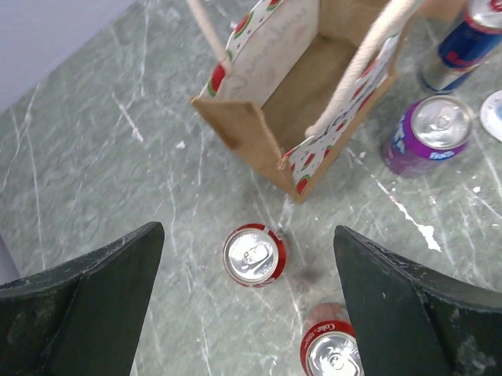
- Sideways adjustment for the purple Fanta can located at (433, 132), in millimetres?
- 171 mm to the right
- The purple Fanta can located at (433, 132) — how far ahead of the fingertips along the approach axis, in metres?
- 0.149 m
